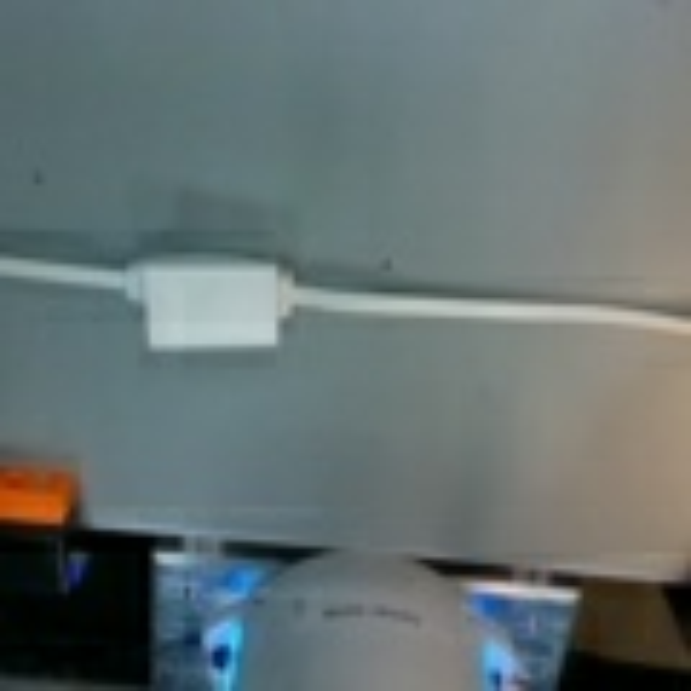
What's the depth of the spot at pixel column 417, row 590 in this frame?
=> ~19.2 inches
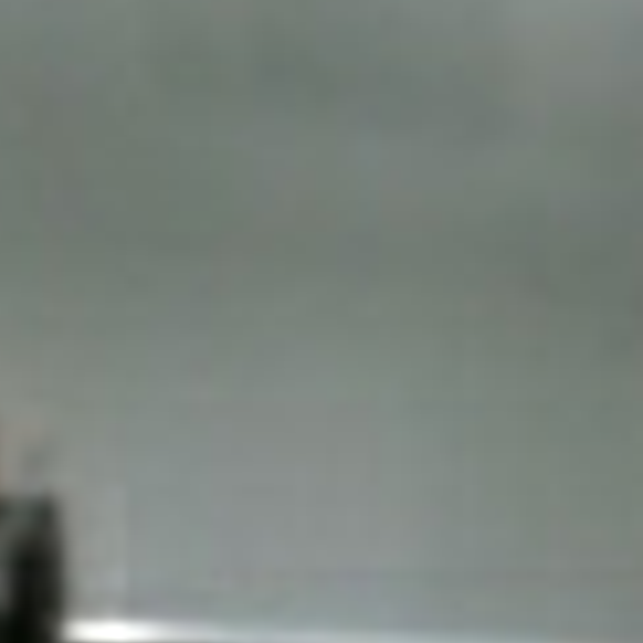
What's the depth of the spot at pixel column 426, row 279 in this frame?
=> ~7.7 inches
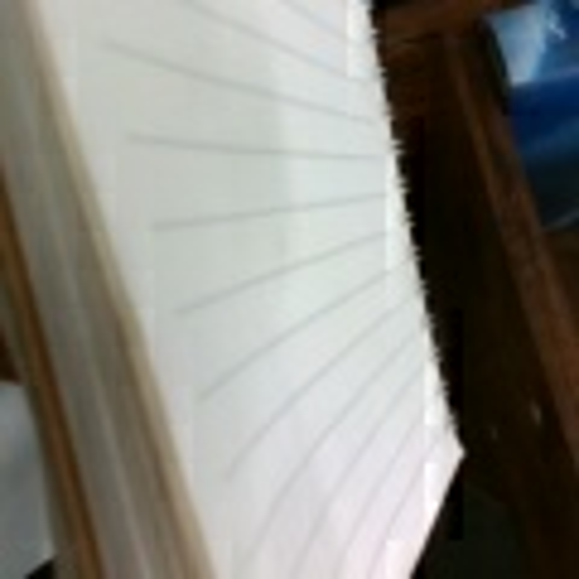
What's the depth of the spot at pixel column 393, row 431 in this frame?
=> ~5.4 inches
